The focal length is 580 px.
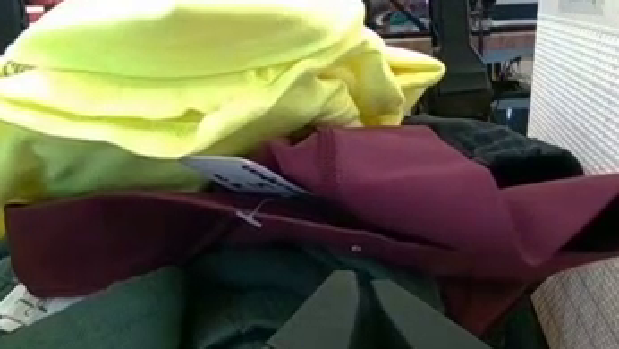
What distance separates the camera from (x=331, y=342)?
76mm

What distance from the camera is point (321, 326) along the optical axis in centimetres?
8.1

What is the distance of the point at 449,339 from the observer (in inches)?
3.06

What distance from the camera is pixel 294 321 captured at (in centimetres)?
8.4

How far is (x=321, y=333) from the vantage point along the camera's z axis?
0.08 meters
